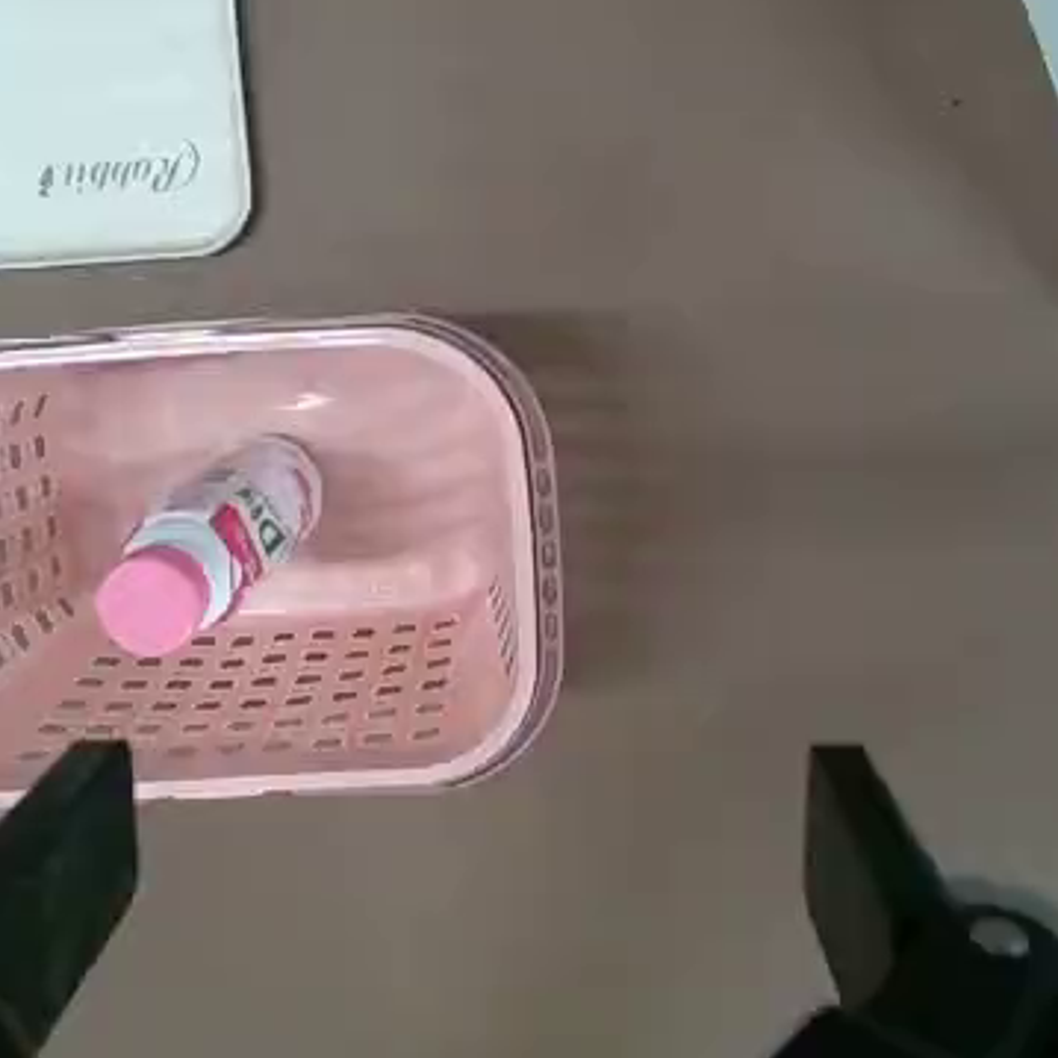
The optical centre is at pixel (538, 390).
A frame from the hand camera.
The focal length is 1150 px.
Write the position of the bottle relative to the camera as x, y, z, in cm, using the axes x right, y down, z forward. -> [-12.9, 5.6, 48.4]
